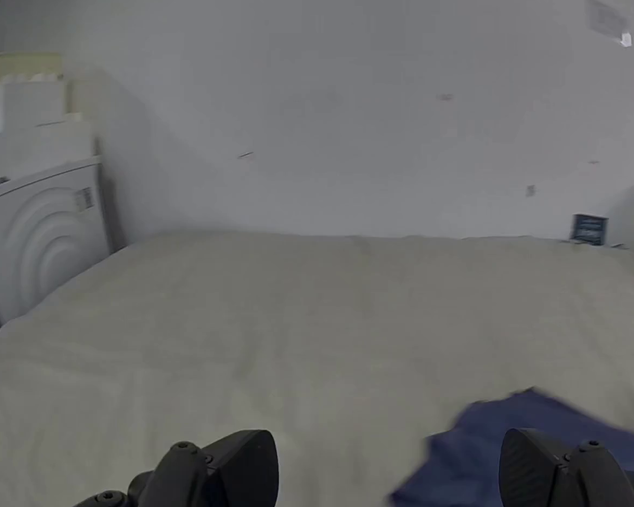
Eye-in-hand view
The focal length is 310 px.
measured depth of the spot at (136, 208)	111.3 centimeters
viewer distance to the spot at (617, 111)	69.8 centimeters
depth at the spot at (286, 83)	90.0 centimeters
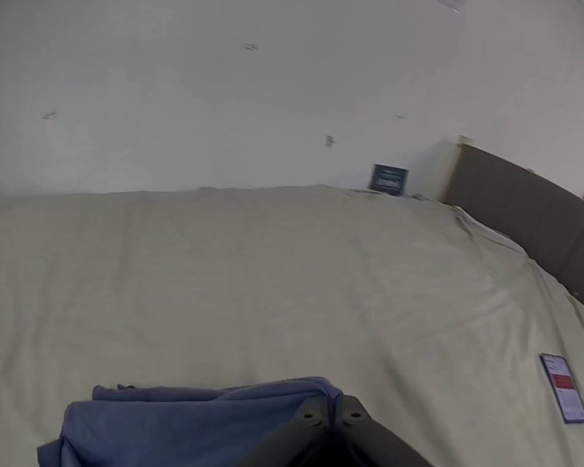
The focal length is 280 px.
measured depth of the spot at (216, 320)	40.4 centimeters
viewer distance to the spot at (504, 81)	104.4 centimeters
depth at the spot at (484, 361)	37.1 centimeters
